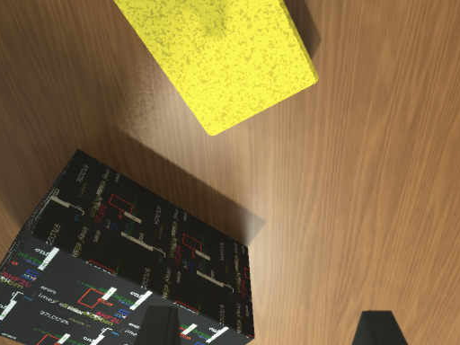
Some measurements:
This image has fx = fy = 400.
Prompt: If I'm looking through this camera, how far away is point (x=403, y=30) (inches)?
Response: Roughly 9 inches.

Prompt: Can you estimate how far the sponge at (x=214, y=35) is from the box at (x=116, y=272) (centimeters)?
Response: Approximately 13 centimeters.

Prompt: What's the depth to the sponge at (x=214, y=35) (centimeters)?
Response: 19 centimeters.

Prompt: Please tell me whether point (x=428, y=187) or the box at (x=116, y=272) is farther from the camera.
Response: Point (x=428, y=187) is more distant.

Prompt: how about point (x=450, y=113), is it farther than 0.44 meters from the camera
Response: no

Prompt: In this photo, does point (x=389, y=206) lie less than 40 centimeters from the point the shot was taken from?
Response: yes

